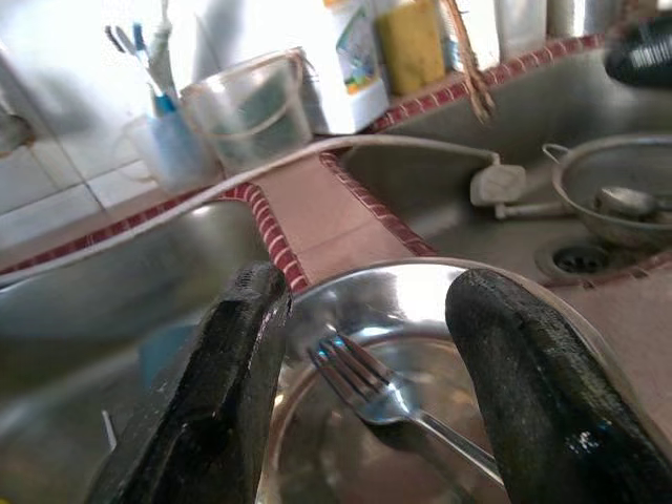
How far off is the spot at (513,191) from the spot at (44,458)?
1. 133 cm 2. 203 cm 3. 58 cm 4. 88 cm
3

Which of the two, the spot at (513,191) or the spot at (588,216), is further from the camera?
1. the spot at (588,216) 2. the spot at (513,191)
2

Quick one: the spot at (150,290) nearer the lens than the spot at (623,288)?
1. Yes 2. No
2

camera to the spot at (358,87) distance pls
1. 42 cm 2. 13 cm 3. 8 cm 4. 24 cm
1

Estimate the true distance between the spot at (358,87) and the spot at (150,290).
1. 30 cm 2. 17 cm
1

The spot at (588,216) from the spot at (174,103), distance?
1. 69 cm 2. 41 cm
2

